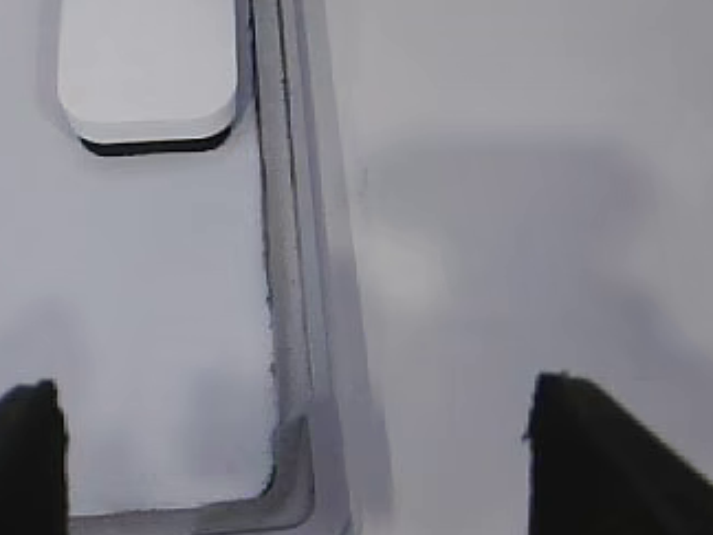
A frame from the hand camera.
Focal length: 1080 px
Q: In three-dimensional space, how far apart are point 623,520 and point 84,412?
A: Approximately 24.8 cm
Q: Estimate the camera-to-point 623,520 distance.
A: Approximately 9.7 cm
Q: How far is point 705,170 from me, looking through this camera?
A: Approximately 38.6 cm
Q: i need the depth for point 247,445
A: Approximately 31.8 cm
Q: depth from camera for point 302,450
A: Approximately 30.8 cm
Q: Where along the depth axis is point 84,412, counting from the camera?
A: Approximately 32.1 cm
